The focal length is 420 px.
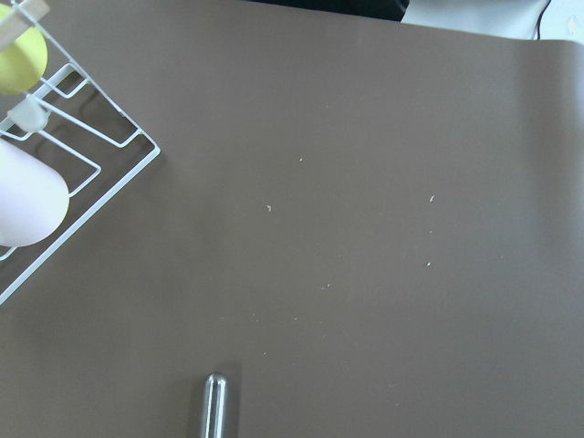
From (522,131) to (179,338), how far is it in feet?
1.422

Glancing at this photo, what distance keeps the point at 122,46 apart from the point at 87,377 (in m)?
0.345

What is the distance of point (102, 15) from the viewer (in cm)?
46.2

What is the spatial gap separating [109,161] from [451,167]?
36.5 centimetres

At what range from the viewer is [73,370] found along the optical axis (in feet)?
1.360

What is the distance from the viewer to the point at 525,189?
468 mm

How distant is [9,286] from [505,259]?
1.669ft

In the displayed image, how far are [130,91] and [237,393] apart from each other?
0.333 metres

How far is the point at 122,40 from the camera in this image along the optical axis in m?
0.460

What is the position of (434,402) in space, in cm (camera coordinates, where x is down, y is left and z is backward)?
(18.5, -14.5, -43.3)

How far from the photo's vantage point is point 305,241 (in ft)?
1.461

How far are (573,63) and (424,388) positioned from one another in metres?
0.404

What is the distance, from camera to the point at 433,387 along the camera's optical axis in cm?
43.5

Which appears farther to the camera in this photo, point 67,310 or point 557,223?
point 557,223

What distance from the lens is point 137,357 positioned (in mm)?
420

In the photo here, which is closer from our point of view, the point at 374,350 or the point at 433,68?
the point at 374,350

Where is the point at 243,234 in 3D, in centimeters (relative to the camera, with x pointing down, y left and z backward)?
(1.3, 5.1, -44.2)

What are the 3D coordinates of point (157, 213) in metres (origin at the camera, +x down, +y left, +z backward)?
(-0.008, 0.140, -0.439)

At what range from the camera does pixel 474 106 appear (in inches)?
18.76

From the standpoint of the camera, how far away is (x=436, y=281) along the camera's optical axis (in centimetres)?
44.9

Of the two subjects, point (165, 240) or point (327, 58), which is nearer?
point (165, 240)
